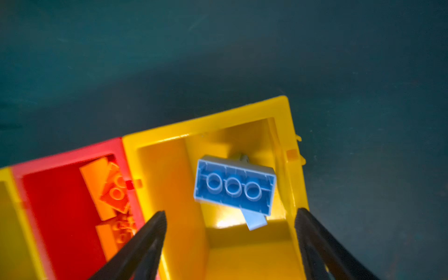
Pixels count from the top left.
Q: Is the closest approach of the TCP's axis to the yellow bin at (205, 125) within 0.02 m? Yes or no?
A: No
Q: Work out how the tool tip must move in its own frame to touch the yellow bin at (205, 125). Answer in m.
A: Left by 0.011 m / up by 0.042 m / forward by 0.035 m
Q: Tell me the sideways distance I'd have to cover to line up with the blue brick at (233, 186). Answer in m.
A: Right by 0.009 m
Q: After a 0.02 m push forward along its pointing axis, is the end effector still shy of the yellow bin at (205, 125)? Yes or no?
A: Yes
